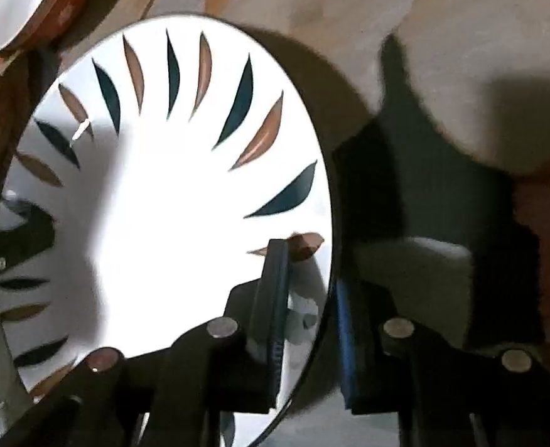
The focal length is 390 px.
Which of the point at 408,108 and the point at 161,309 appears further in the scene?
the point at 161,309

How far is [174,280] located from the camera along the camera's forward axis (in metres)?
0.164

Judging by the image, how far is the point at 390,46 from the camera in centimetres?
13.6

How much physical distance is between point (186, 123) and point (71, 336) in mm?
128

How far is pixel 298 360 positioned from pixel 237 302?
0.033 metres

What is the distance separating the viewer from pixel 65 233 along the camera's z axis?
195mm

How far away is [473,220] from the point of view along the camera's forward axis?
0.403 feet

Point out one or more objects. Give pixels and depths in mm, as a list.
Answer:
- floral cloth [468, 26]: 122 mm

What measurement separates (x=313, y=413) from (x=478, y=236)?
94 millimetres

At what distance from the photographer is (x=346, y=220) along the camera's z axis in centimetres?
14.2

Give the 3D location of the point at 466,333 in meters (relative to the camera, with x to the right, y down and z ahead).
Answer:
(0.067, 0.041, 0.122)

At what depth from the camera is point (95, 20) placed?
21.7 centimetres

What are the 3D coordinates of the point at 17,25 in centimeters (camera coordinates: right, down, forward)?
(-20.6, -14.2, 22.2)

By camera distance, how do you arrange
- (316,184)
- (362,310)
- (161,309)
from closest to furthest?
1. (362,310)
2. (316,184)
3. (161,309)

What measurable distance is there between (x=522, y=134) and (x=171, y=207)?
0.147 m

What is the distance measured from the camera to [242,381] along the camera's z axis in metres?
0.076

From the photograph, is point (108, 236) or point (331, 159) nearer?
point (331, 159)

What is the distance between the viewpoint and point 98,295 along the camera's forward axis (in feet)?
0.604
